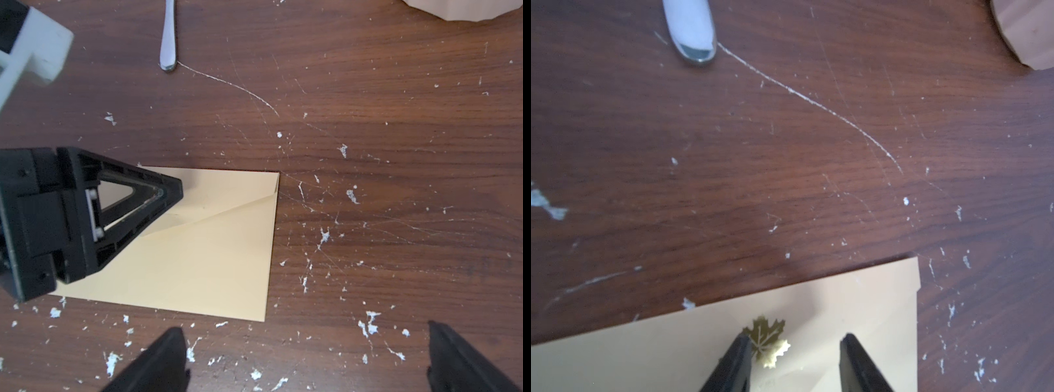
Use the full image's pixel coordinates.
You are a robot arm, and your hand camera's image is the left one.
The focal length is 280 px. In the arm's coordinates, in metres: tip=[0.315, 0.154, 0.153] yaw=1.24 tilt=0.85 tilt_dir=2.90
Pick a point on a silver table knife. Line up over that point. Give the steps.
Silver table knife: pixel (170, 23)
Spot straight below the gripper: (309, 321)
Offset right in the picture ≈ -0.159 m
Offset up in the picture ≈ 0.299 m
Picture right, in the arm's axes = (cos(yaw), sin(yaw)) = (cos(1.24), sin(1.24)) = (0.325, 0.946)
Picture up, in the arm's axes = (-sin(yaw), cos(yaw)) = (-0.946, 0.325)
Move = offset right × picture right + offset up × picture up = -0.159 × (0.325, 0.946) + 0.299 × (-0.946, 0.325) = (-0.335, -0.053) m
Goal = tip + move = (0.315, 0.154) + (-0.335, -0.053) = (-0.020, 0.101) m
Distance to move = √((-0.335)² + (-0.053)²) = 0.339 m
Lined up before moving (within 0.02 m)? 0.339 ≥ 0.02, so no
